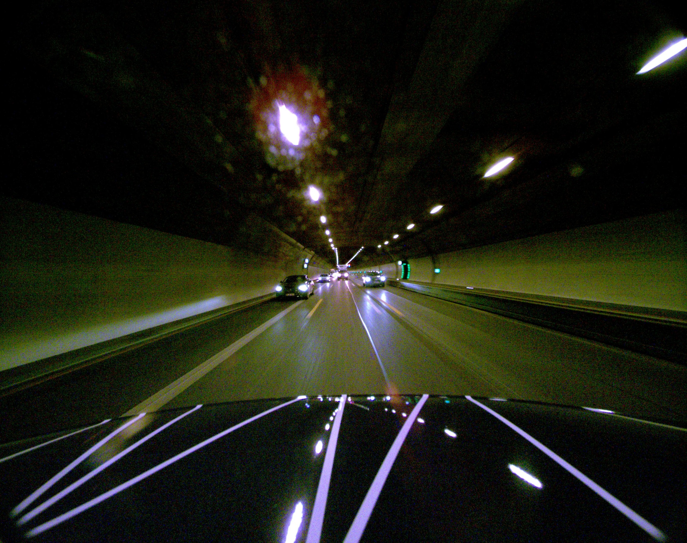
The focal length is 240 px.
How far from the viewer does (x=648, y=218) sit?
24.6ft

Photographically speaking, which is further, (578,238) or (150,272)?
(578,238)

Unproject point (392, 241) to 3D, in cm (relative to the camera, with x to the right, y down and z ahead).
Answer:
(531, -365, 2716)

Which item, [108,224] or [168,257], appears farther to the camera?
[168,257]

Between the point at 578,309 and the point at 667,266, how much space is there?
2.53 meters

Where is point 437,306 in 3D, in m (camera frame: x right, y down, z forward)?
(4.20, 1.46, 10.90)

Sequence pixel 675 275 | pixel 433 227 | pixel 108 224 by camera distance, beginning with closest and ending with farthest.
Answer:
pixel 108 224
pixel 675 275
pixel 433 227

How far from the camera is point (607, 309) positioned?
8722 mm

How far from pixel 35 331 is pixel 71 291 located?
3.31 ft

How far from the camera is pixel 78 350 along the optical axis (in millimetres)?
5114

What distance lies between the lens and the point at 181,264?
29.3ft

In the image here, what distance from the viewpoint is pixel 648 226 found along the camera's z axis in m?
7.57

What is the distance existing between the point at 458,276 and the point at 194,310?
19.2 metres

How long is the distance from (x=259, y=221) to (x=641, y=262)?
52.9 feet

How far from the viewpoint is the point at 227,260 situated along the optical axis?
12.4 meters

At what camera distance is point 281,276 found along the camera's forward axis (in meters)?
23.0

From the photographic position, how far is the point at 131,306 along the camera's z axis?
666cm

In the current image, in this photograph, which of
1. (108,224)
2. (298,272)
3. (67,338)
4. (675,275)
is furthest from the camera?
(298,272)

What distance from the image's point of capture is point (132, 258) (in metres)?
6.86

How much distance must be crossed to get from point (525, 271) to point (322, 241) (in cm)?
1930

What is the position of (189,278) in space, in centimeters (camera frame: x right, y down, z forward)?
(-604, 15, 938)

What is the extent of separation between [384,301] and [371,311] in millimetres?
3168
